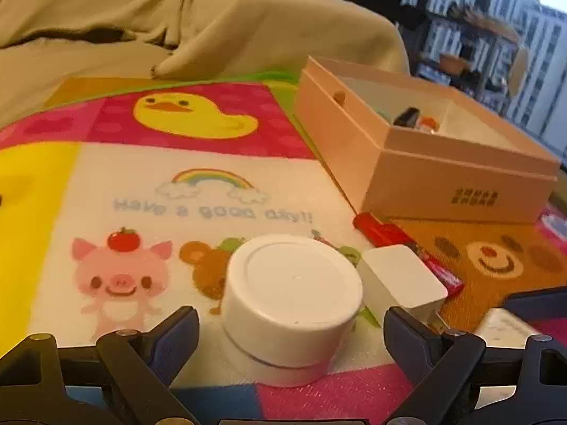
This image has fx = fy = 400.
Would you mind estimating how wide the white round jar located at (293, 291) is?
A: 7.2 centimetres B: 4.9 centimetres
B
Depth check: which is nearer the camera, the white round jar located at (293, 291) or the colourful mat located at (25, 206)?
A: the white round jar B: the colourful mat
A
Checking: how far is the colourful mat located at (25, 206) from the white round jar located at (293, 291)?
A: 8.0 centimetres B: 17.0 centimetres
B
